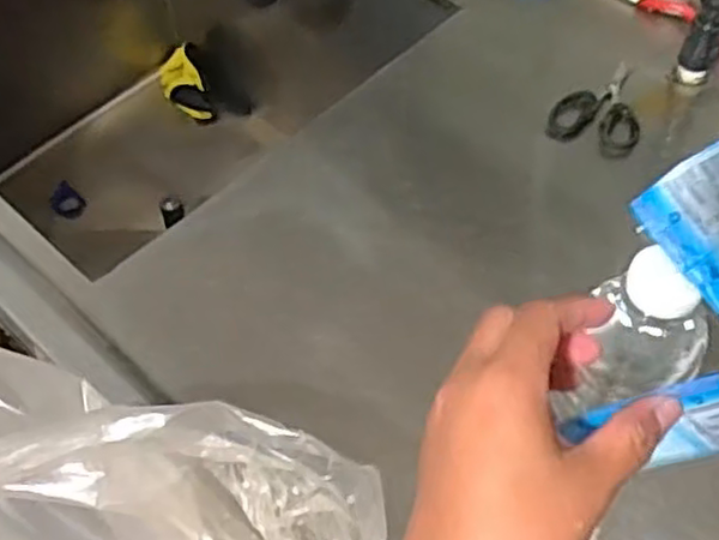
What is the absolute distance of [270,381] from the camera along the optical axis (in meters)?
0.579

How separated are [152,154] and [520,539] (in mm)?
1004

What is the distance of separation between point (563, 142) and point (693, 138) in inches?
5.30

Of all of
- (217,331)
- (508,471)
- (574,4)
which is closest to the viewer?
(508,471)

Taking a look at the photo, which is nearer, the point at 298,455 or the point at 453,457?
the point at 453,457

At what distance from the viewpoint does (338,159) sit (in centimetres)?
68.7

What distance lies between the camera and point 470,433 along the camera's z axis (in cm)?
30.2

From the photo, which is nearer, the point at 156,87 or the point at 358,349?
the point at 358,349

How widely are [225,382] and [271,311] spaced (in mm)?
67

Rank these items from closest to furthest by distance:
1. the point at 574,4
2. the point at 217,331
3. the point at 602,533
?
the point at 602,533 → the point at 217,331 → the point at 574,4

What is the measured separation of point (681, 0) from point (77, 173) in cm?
81.6

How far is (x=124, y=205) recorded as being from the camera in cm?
116.4

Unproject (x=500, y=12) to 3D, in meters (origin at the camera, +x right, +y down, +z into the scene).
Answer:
(0.135, -0.247, 0.802)

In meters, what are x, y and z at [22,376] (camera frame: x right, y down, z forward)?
(-0.233, 0.073, 0.564)

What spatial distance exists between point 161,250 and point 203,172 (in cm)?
56.7

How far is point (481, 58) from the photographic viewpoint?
767 millimetres

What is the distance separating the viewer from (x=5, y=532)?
613 millimetres

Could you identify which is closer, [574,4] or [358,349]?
[358,349]

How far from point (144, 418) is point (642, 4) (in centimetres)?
59.0

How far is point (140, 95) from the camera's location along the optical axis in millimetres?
1218

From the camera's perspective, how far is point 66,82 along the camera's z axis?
1.183 m

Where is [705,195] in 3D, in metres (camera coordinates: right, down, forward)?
(0.133, -0.029, 0.324)

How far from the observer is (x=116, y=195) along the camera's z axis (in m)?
1.169
